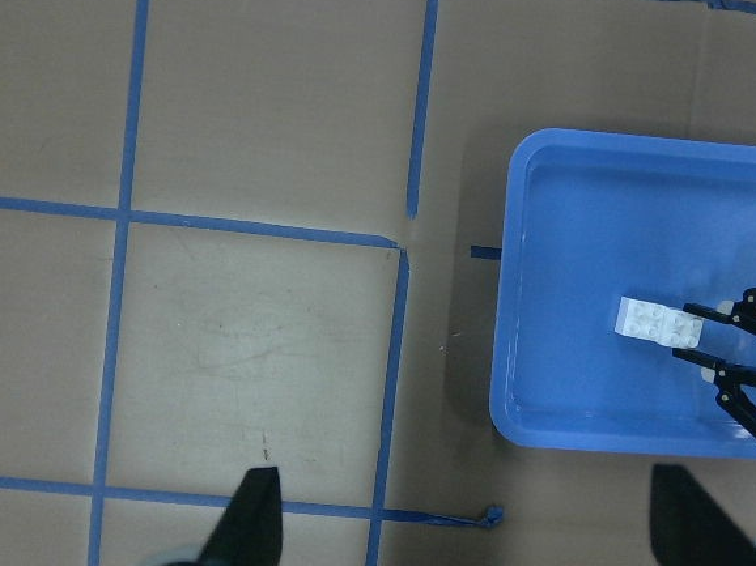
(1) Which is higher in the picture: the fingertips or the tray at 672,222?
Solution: The tray at 672,222
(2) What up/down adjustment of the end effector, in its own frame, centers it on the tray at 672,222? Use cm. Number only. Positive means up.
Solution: 4.3
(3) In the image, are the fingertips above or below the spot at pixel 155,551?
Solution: Above
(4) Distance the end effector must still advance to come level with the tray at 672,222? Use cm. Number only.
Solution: 38.6
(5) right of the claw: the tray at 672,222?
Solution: Yes
